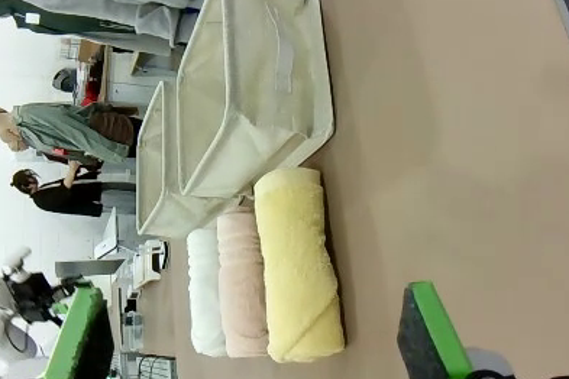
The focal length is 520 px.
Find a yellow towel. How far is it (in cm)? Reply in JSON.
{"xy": [298, 263], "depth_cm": 54.6}
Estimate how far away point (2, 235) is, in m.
4.601
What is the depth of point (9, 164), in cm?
492.4
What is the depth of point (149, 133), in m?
1.085
